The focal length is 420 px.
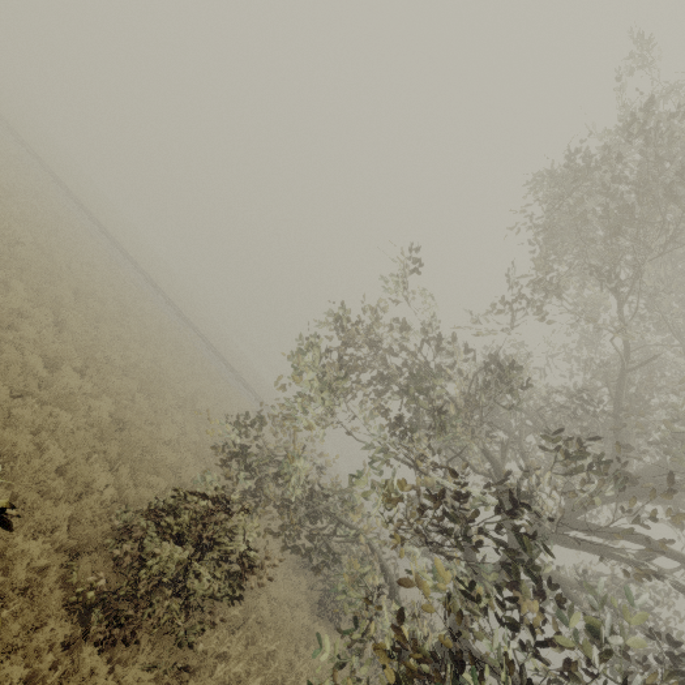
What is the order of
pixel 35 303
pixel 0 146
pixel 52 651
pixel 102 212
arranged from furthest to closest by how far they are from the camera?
pixel 102 212 → pixel 0 146 → pixel 35 303 → pixel 52 651

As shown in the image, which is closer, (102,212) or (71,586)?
(71,586)

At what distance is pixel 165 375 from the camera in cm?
1822

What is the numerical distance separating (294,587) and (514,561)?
11.5 m

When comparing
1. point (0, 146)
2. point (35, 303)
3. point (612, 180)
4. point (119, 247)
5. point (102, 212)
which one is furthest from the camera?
point (102, 212)

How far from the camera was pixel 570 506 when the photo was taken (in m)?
9.94

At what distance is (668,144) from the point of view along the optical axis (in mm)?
8124

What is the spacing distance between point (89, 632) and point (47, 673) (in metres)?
0.74

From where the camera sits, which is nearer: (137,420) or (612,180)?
(612,180)

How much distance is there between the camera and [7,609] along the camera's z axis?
5.71 meters

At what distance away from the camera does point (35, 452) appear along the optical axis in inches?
300

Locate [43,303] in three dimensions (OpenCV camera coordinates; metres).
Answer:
(-9.38, -1.25, 12.62)

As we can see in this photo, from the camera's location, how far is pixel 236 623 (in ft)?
33.0

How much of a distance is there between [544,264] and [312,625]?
12234 mm

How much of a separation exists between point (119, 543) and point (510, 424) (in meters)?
11.6

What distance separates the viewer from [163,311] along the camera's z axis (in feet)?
92.1

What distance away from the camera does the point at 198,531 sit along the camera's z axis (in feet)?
23.8

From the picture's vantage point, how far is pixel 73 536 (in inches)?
289

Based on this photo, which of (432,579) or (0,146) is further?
(0,146)

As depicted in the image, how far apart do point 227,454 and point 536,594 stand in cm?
725

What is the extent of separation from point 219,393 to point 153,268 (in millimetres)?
22543

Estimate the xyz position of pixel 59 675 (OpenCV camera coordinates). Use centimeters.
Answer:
(-352, 410, 525)
